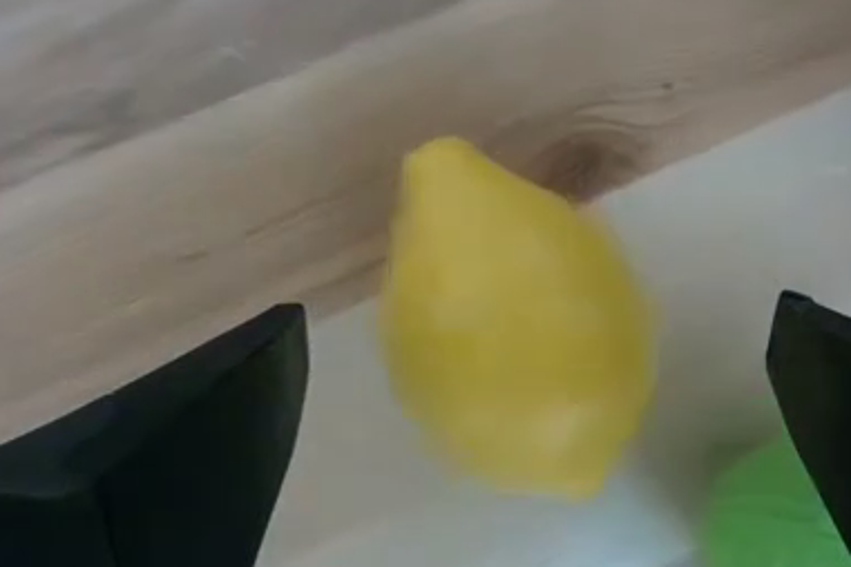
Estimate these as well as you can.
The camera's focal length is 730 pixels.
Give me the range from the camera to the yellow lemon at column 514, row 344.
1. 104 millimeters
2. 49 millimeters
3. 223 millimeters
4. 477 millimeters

1

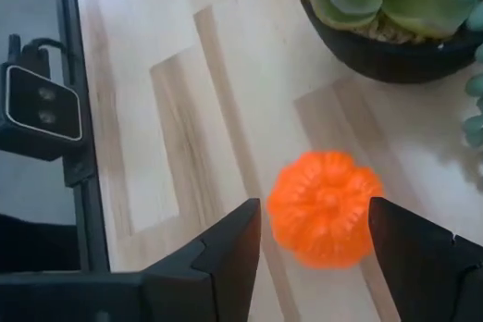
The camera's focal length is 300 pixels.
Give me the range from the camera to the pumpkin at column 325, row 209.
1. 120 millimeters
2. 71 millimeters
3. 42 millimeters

1

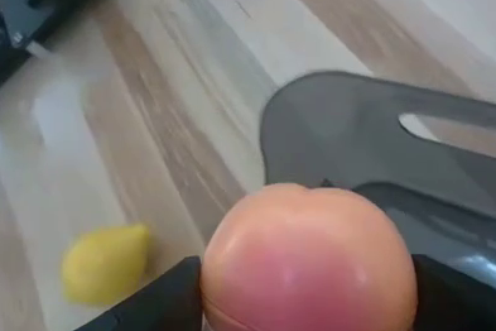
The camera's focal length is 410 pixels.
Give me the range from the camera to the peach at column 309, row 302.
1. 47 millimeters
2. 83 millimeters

2

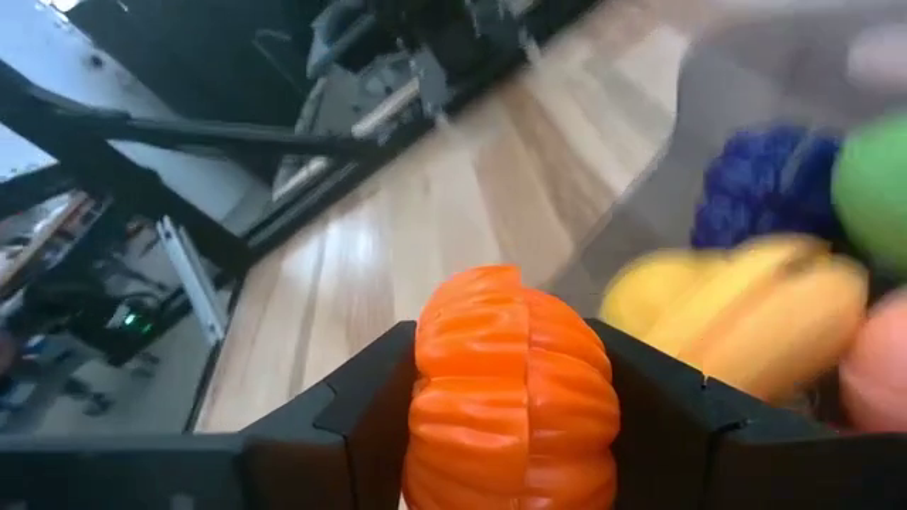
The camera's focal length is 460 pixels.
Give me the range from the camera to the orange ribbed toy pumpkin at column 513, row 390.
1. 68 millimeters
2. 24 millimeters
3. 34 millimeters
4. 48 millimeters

1

